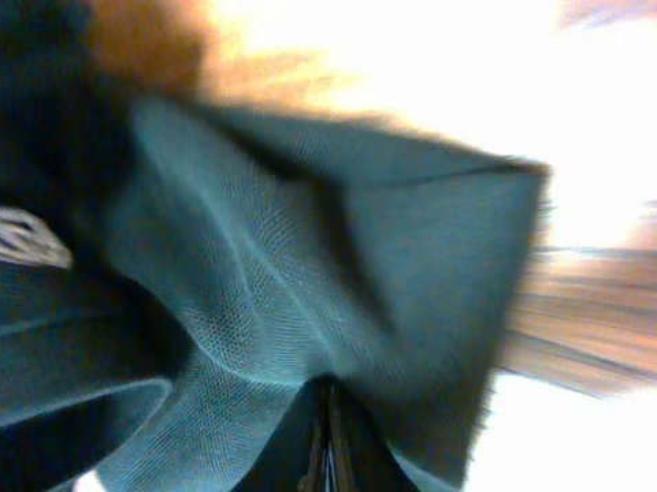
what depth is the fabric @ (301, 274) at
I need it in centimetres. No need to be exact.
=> 10 centimetres
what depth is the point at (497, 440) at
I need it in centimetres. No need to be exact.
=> 10 centimetres
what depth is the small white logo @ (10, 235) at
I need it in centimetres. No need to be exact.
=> 12 centimetres
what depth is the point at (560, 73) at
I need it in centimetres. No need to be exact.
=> 7 centimetres
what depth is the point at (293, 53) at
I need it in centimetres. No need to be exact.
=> 9 centimetres
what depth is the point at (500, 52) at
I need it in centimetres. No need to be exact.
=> 7 centimetres
